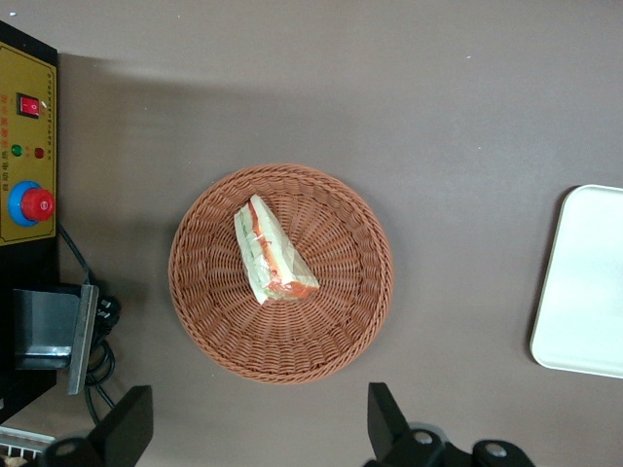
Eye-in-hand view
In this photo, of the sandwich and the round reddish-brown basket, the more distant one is the round reddish-brown basket.
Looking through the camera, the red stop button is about 468mm away.
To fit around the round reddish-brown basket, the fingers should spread 292mm.
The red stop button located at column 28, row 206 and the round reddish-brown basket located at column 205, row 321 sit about 263mm from each other.
